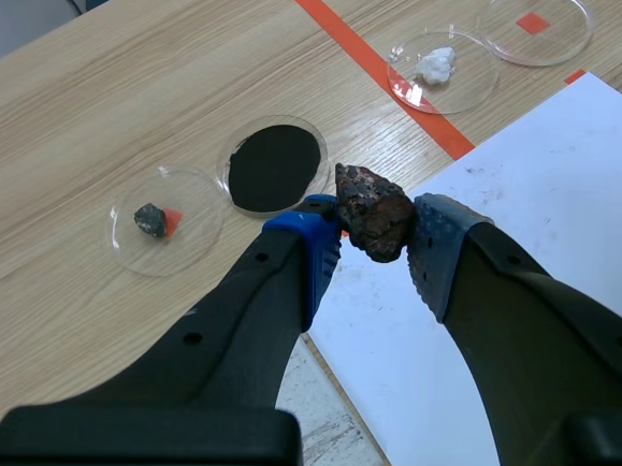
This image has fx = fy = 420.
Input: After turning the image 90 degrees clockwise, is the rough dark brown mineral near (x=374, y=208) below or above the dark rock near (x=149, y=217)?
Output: Below
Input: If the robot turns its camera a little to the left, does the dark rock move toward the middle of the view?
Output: Yes
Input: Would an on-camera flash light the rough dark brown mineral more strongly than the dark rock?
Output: Yes
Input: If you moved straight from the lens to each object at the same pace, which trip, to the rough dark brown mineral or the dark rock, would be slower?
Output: The dark rock
